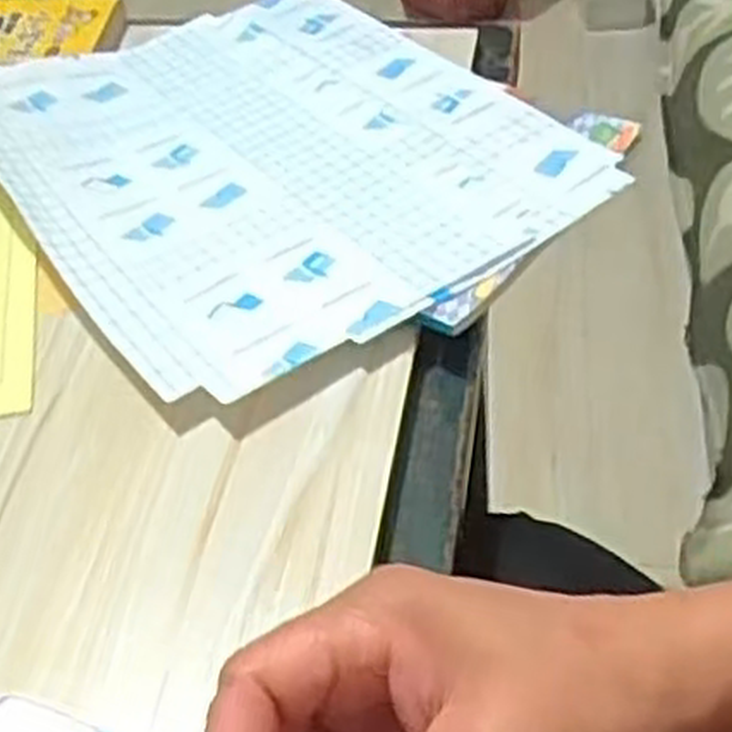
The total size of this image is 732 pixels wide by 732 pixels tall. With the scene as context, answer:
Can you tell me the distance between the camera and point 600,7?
1806 mm

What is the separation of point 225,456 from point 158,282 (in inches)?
3.94

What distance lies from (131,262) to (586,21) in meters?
1.48

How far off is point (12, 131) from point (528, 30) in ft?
4.56

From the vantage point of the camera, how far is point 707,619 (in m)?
0.27

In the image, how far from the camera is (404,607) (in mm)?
255

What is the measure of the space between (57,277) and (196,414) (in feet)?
0.35

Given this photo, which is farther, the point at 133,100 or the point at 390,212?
the point at 133,100

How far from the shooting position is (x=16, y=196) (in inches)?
21.13

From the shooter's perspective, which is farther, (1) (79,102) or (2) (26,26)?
(2) (26,26)

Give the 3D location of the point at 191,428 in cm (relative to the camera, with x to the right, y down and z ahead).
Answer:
(-7.4, 2.7, 45.7)

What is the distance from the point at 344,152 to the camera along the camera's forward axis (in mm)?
577

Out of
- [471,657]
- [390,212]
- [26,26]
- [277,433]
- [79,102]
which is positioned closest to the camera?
[471,657]

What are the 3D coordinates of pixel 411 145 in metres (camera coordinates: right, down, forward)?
(0.024, -0.117, 0.575)

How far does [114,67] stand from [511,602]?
49.6 cm

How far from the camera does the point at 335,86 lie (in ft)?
2.07

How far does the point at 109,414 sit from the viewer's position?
0.47 metres

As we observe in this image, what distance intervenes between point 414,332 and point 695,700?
0.26 metres

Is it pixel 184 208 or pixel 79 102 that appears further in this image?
pixel 79 102

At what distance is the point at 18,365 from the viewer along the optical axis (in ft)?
1.62

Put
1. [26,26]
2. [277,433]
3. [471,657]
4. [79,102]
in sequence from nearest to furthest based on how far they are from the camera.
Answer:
1. [471,657]
2. [277,433]
3. [79,102]
4. [26,26]

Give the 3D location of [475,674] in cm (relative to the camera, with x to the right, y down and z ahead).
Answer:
(2.5, 7.0, 24.6)

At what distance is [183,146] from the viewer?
23.27 inches
